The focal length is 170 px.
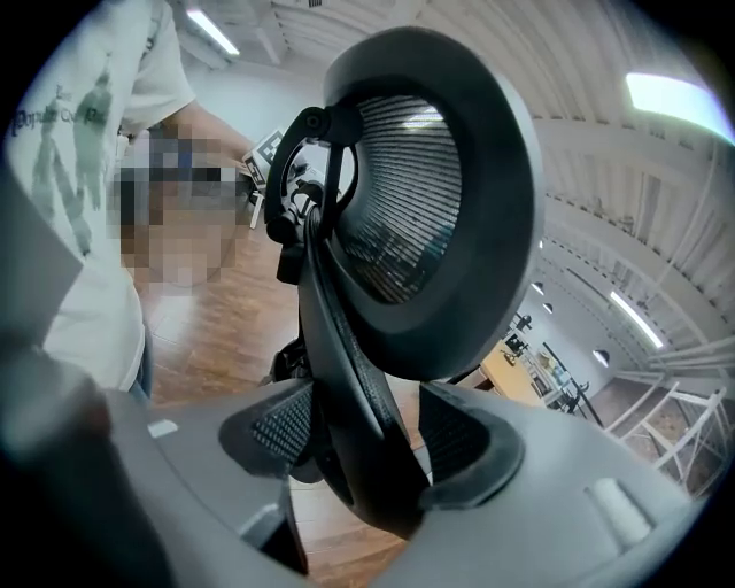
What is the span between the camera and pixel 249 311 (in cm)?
121.9

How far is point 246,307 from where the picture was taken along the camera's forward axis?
1.230 meters

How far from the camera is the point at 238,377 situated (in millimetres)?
843

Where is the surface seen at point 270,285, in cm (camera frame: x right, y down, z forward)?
(-96.1, -7.8, 155.2)

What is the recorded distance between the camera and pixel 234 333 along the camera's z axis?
1.028 m

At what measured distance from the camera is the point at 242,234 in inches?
75.54

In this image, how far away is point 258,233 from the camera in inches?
84.14

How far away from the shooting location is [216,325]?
0.981 m

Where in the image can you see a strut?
(339, 343)

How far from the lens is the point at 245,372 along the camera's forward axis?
0.891m

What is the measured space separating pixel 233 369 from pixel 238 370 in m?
0.030

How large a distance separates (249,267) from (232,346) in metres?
0.941

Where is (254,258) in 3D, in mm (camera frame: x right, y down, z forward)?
(-1280, -384, 1707)
